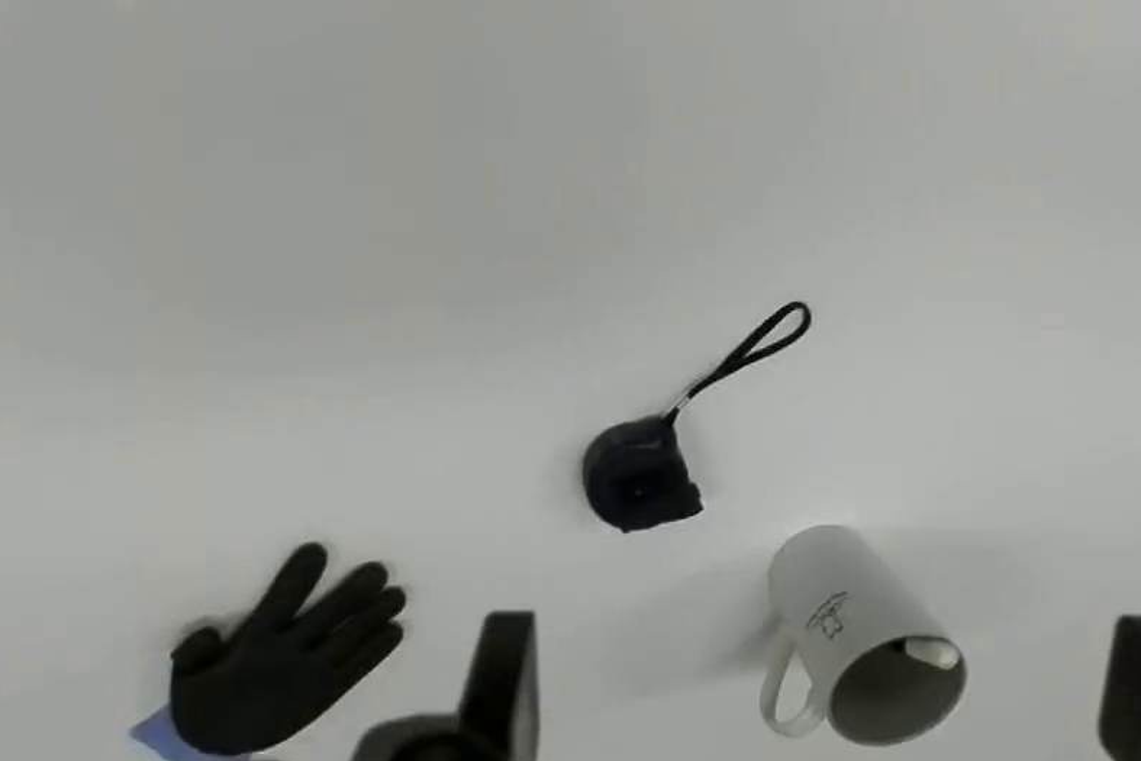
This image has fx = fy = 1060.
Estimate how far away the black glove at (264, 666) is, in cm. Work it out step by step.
Physical size ≈ 16.0 cm
Endpoints: (179, 735), (387, 570)
Size in pixels = sqrt((387 - 179)^2 + (735 - 570)^2) = 265 px
Depth = focal length * physical size / size in pixels = 1060 * 16.0 / 265 = 64.0 cm
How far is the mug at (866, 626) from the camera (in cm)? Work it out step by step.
Physical size ≈ 12.1 cm
Endpoints: (859, 742), (872, 548)
Size in pixels = sqrt((872 - 859)^2 + (742 - 548)^2) = 194 px
Depth = focal length * physical size / size in pixels = 1060 * 12.1 / 194 = 66.1 cm
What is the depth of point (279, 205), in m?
0.512
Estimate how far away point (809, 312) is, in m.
0.606
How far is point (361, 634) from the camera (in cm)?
65.0
